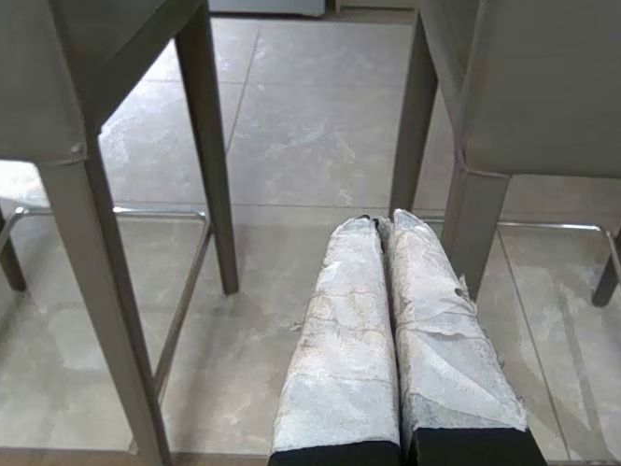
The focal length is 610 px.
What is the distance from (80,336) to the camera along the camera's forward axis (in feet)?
3.405

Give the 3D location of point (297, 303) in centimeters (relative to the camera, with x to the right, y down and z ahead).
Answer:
(-2.2, 13.2, 111.9)

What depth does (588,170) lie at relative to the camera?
0.458 metres

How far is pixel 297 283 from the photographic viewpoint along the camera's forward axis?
1.156 metres

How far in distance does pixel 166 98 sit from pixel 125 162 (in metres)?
0.337

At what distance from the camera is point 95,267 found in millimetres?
530

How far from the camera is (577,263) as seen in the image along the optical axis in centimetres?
119.7

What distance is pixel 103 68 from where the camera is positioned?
0.491 metres

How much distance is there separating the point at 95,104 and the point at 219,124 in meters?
0.428

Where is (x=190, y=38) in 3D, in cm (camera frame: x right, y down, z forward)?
(-15.3, -25.0, 80.3)

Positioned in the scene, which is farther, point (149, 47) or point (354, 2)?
point (354, 2)

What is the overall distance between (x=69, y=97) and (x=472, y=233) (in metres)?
0.332

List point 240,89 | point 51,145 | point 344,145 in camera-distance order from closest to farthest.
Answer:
point 51,145 → point 344,145 → point 240,89

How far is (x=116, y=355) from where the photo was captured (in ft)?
1.975

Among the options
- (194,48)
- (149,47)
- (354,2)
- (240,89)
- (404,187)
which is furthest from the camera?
(354,2)

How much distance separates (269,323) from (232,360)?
10.1 centimetres

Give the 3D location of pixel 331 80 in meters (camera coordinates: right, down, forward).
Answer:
(0.065, -0.455, 1.848)

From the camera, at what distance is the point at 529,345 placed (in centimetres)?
103.4

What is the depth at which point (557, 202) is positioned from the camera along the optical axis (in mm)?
1366

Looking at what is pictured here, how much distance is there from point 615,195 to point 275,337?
883 mm

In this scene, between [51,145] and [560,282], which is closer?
[51,145]

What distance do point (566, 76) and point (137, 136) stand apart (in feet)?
4.380

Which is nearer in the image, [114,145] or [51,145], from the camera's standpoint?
[51,145]
